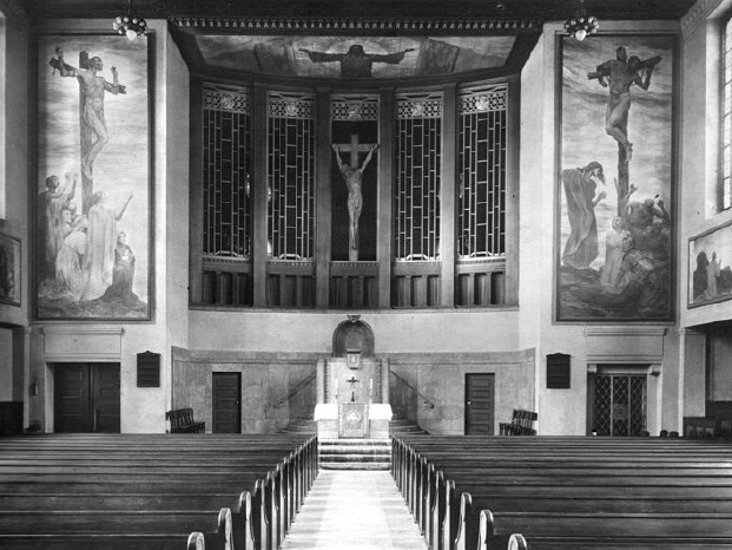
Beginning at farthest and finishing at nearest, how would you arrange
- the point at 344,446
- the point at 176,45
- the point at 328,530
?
the point at 176,45 → the point at 344,446 → the point at 328,530

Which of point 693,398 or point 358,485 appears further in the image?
point 693,398

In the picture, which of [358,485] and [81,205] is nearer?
[358,485]

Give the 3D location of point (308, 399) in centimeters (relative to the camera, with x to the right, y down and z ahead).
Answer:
(-152, 327, 2133)

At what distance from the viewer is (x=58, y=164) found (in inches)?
720

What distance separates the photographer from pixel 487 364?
2094 centimetres

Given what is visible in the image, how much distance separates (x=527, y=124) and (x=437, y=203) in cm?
339

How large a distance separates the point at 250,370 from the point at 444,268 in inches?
230

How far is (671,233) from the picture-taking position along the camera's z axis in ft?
60.5

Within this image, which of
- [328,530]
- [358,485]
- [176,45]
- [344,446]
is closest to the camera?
[328,530]

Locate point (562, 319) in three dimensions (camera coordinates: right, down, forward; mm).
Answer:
(4449, 999, 18387)

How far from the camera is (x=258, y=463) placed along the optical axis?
9.03 metres

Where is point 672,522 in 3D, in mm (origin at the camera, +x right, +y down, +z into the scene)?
(1870, 1507, 4971)

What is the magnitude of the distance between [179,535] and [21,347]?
573 inches

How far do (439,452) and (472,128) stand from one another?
13478 mm

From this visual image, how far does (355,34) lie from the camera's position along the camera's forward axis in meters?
18.6

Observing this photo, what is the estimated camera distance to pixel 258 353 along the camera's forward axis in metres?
21.0

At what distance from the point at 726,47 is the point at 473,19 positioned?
17.7 ft

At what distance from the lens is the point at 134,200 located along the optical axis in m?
18.2

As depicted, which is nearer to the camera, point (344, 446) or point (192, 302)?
point (344, 446)

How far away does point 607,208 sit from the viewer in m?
18.5

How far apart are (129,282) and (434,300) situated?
27.1ft

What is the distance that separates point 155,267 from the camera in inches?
716
